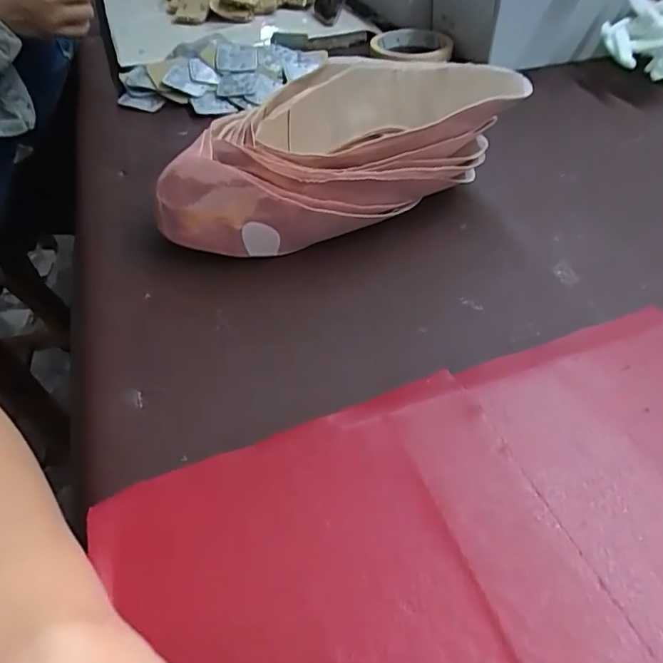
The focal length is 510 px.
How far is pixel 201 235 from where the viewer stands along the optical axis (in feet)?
1.087

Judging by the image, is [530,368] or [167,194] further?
[167,194]

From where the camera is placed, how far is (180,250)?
343 mm

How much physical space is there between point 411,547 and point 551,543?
0.051m

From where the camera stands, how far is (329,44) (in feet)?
1.858

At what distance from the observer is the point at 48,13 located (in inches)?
20.18

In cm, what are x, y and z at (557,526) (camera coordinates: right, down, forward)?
(8.5, 7.3, 19.2)

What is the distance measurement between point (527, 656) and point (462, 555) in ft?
0.115

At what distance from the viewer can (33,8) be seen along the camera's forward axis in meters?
0.523

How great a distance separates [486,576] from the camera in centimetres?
18.1

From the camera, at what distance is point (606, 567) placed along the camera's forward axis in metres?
0.182

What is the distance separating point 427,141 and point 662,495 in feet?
0.701

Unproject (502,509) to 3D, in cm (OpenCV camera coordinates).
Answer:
(6.6, 6.8, 19.7)

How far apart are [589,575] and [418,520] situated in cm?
6.1

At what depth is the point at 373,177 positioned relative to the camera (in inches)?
12.05

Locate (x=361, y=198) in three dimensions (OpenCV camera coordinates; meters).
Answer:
(0.019, -0.083, 0.319)

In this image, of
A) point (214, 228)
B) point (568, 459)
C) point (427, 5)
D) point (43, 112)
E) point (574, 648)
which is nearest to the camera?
point (574, 648)

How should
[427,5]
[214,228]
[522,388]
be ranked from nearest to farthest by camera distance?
[522,388]
[214,228]
[427,5]

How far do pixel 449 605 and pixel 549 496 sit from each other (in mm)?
59

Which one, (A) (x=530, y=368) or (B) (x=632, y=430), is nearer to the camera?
(B) (x=632, y=430)

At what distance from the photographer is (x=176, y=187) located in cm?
32.8

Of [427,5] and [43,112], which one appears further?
[43,112]

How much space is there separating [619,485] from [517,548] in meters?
0.052
